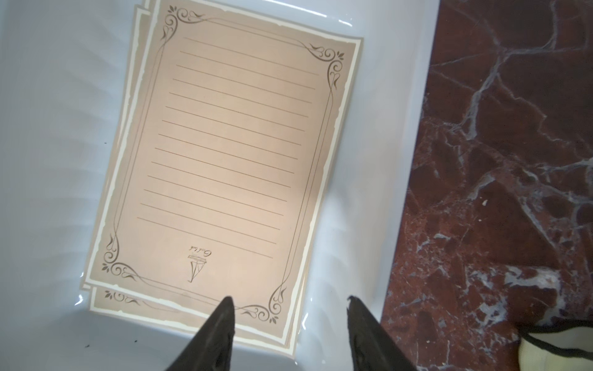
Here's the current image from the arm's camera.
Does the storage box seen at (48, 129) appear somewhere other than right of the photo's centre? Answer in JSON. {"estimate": "yes"}
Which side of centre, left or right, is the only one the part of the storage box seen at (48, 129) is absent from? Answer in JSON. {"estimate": "right"}
